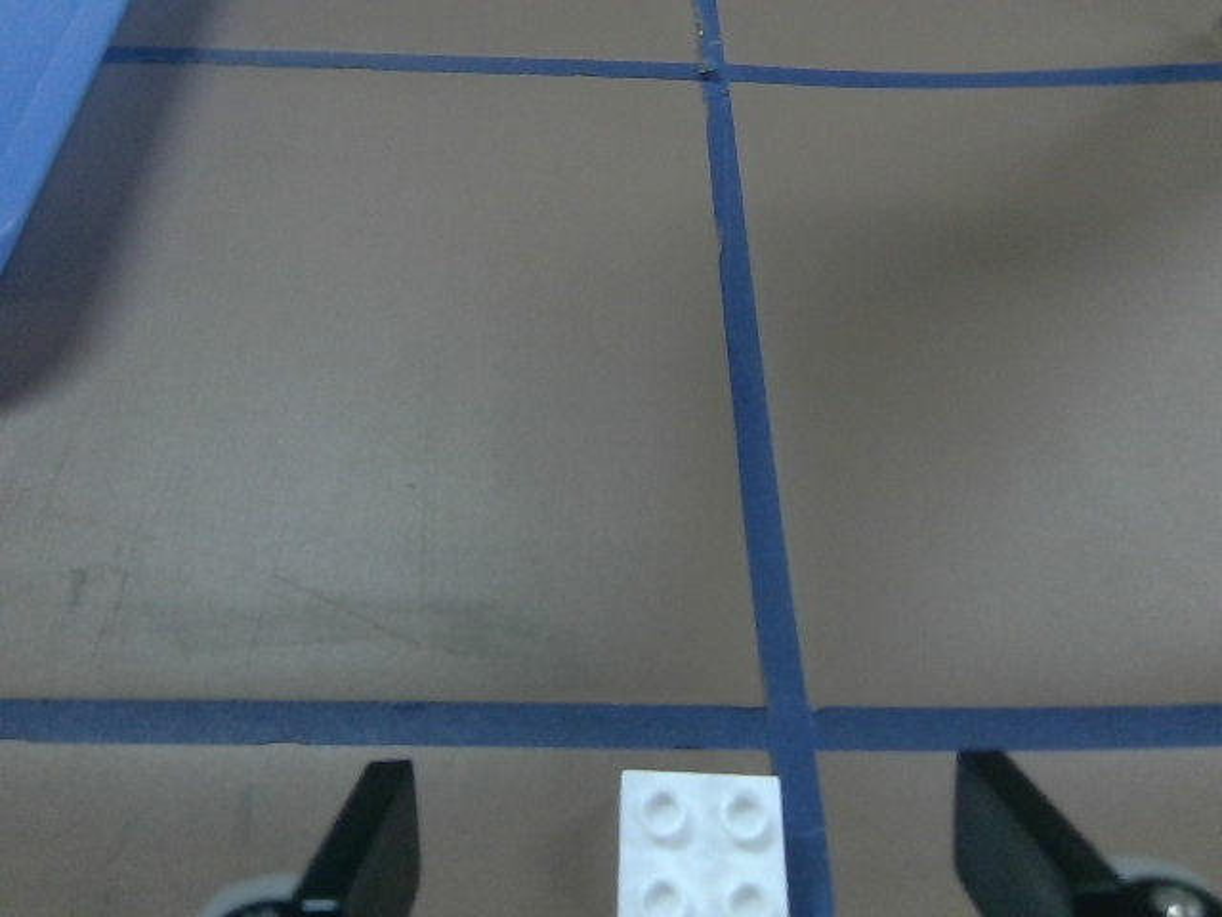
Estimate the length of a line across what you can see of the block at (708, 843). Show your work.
Physical span ≈ 3.2 cm
Endpoints: (621, 843), (783, 843)
Apparent span = 783 − 621 = 162 px
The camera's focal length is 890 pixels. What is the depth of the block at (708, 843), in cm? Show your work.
Depth = focal length × physical span ÷ apparent span = 890 × 3.2 ÷ 162 = 17.6 cm
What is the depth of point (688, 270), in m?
0.28
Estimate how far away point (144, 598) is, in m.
0.22
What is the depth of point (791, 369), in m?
0.26
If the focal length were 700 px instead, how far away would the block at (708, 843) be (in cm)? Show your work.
Depth = focal length × physical span ÷ apparent span = 700 × 3.2 ÷ 162 = 13.8 cm
